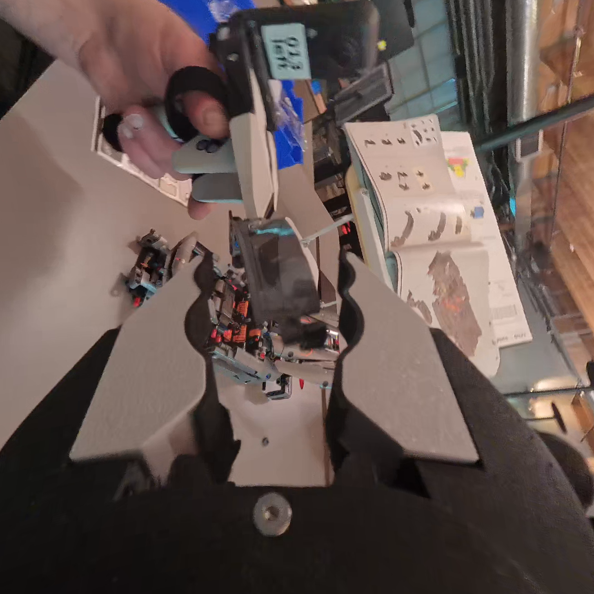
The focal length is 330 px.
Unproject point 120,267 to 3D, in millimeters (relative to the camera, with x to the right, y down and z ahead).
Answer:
(-167, -29, 298)

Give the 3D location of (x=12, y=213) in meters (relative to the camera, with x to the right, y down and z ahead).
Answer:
(-0.209, -0.062, 0.225)

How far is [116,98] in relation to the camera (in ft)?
0.719

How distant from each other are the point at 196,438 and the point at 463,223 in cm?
65.8

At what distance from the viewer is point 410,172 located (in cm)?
60.2

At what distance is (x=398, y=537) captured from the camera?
0.163 ft

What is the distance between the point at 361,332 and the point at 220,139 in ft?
0.516

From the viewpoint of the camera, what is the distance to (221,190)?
216mm

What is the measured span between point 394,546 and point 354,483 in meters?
0.011

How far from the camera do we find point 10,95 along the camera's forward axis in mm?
982

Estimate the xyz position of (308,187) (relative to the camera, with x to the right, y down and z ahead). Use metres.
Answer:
(0.029, -0.304, 0.894)

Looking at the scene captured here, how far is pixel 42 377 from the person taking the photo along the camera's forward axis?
22.0cm

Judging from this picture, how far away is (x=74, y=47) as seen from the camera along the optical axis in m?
0.207

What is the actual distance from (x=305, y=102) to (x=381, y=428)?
42.24 inches

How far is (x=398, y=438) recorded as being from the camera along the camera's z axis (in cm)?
6.6

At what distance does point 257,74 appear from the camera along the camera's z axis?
8.21 inches

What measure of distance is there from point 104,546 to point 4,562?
1.5 centimetres
